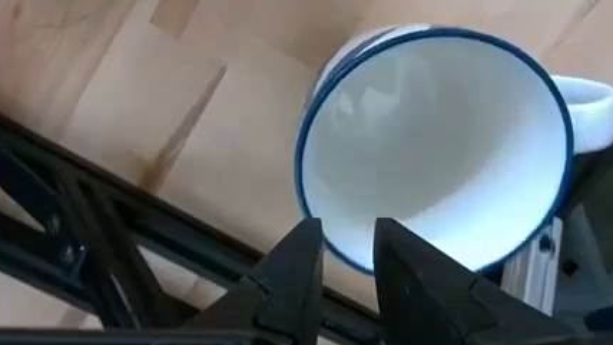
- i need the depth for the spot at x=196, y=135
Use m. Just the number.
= 0.250
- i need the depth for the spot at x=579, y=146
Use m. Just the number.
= 0.151
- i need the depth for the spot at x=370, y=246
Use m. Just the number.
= 0.159
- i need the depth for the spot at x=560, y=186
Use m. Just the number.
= 0.147
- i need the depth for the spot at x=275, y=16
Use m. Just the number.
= 0.227
